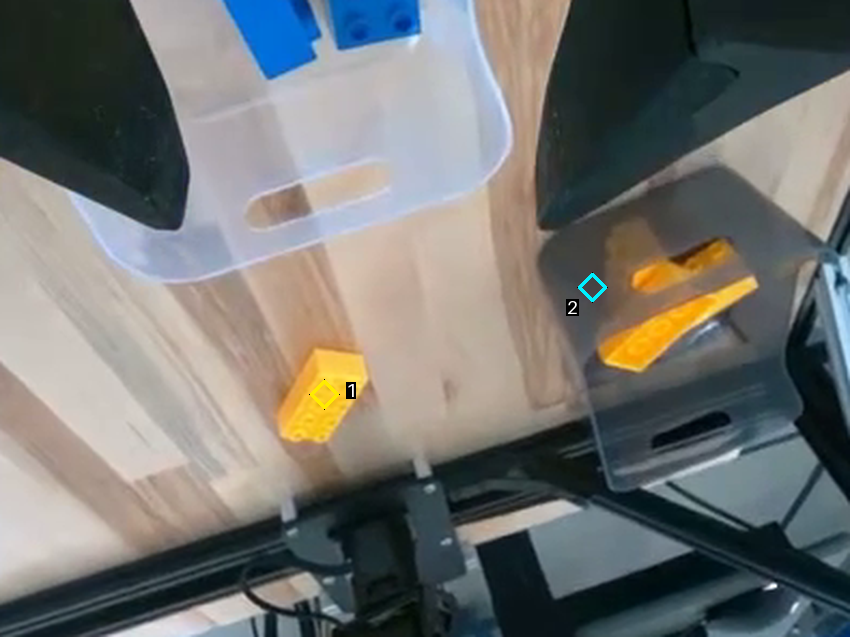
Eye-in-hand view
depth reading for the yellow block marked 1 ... 0.408 meters
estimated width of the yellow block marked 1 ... 0.039 meters
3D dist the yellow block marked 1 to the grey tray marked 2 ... 0.166 meters
